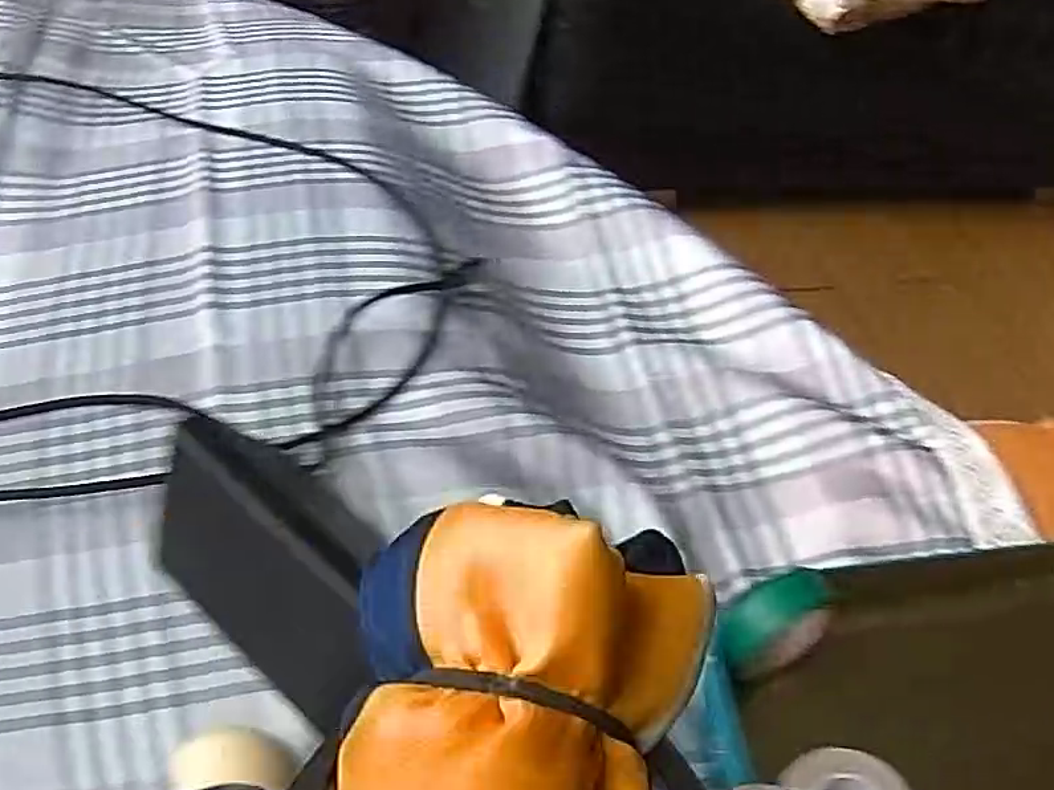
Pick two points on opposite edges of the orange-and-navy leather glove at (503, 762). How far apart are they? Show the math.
Physical span: about 3.8 cm
Endpoints: (339, 741), (651, 782)
Apparent span = sqrt((651 - 339)^2 + (782 - 741)^2) = 315 px
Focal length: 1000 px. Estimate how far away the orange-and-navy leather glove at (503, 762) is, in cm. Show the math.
Depth = focal length * physical span / apparent span = 1000 * 3.8 / 315 = 12.1 cm
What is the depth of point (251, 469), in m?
0.294
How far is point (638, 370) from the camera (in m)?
0.479
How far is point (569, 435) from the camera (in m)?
0.398
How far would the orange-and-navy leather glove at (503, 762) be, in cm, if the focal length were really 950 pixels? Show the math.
Depth = focal length * physical span / apparent span = 950 * 3.8 / 315 = 11.5 cm
